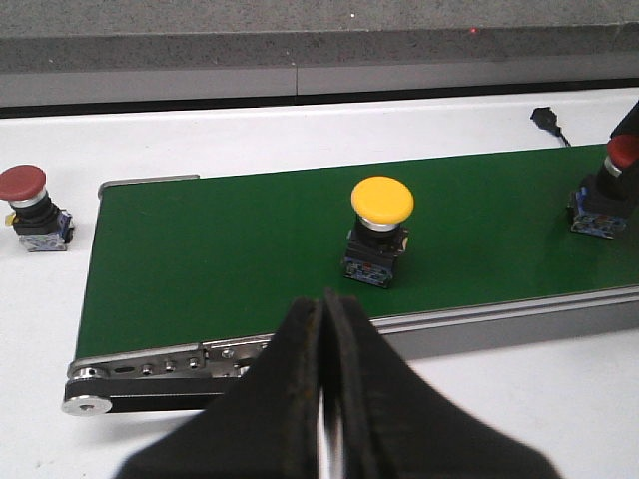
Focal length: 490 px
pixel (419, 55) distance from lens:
556mm
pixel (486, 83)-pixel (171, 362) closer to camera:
Pixel (171, 362)
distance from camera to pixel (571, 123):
587mm
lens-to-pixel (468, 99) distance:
611mm
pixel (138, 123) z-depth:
552mm
